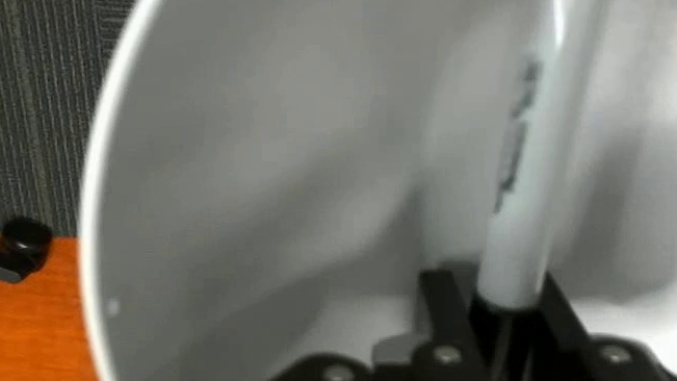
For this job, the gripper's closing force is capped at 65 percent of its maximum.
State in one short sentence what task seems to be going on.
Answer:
The gripper seems to be putting a pen-like object into a round container or taking it out.
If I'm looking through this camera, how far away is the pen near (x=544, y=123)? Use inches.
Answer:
5.4 inches.
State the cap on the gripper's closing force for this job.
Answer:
65 percent of maximum
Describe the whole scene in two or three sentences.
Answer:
The smooth inside of a round, whitish-grey container fills most of the blurry view, with soft shadows across it. A black gripper with visible screws comes in from the bottom edge and holds a pale cylinder with dark markings. On the left are an orange wood-like surface, a small black object and a dark grey ribbed surface.
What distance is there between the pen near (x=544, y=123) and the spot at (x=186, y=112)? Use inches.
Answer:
2.5 inches.
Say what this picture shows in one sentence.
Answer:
A black gripper holds a pale, pen-like cylinder with dark markings over a large, round, whitish-grey container.
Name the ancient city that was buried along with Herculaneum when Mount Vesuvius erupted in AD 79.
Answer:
The city was Pompeii.
